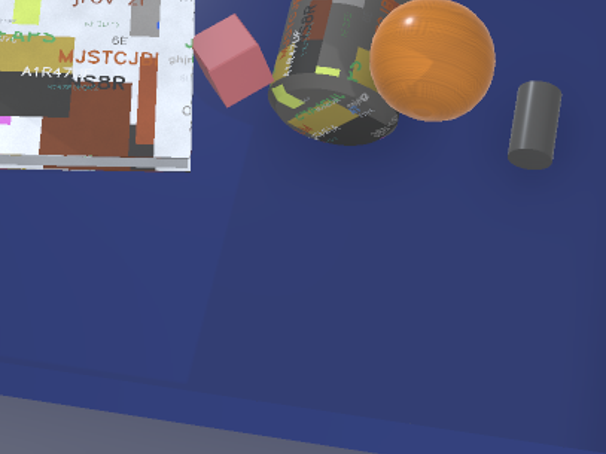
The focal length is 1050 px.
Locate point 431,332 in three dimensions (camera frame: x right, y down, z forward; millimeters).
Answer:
(73, 60, 595)

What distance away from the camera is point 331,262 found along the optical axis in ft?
2.049

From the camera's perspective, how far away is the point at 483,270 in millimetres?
604

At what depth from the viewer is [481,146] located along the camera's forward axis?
637mm

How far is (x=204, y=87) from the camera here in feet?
2.269

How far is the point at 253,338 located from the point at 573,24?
0.283 meters

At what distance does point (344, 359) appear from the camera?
0.599 m

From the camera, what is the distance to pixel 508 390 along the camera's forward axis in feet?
1.879

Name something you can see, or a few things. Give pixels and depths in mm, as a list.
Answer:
- cylinder [535,125]: 606 mm
- jar [340,37]: 595 mm

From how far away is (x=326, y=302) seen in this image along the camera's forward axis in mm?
615

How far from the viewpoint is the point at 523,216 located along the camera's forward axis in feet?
2.012

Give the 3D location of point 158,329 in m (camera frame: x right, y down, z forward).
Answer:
(-0.084, 0.061, 0.628)
